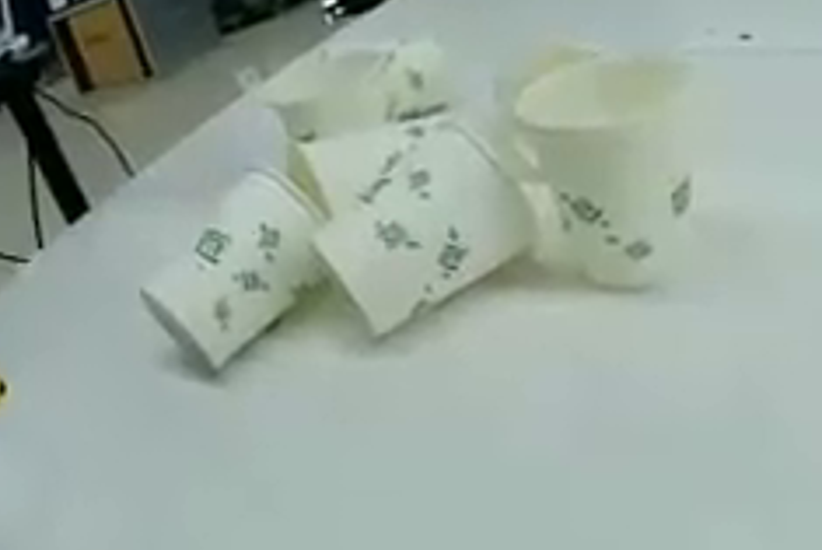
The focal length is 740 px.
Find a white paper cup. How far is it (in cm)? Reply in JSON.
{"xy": [243, 271], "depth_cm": 32.5}
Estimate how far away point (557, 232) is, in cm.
37.3
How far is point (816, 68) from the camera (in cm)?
47.7
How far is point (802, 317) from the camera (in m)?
0.276
